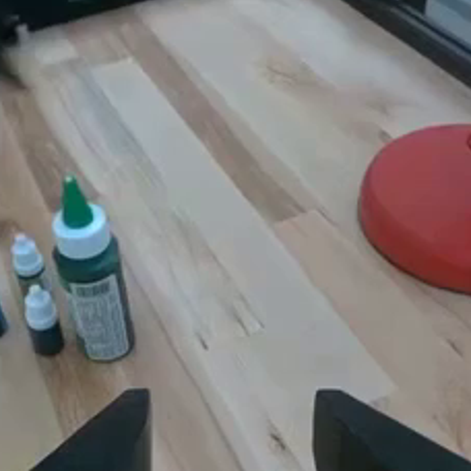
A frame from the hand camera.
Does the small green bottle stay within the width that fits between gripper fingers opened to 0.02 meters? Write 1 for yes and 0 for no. 0
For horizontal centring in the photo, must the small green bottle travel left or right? right
